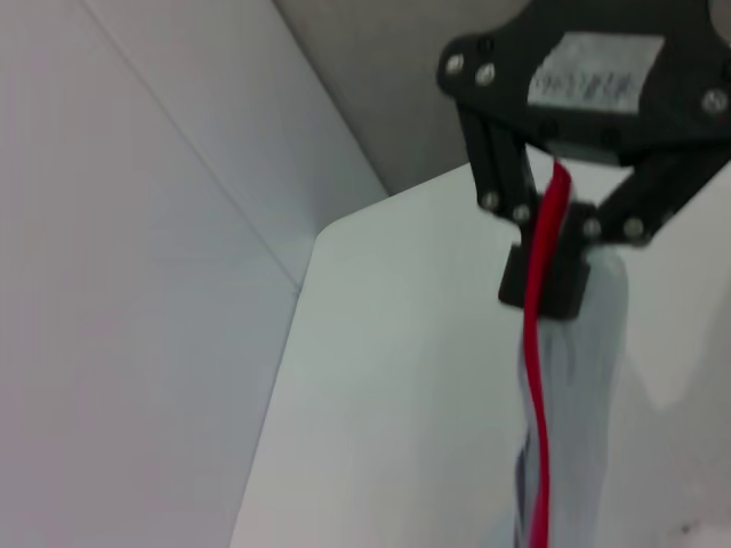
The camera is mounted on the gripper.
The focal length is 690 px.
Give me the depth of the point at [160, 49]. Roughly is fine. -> 60 centimeters from the camera.
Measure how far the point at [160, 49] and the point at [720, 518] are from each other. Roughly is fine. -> About 53 centimeters.
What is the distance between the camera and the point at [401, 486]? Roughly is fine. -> The point at [401, 486] sits about 46 centimeters away.
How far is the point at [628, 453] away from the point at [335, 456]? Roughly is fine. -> Straight line: 21 centimeters.
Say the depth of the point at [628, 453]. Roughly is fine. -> Estimated at 39 centimeters.
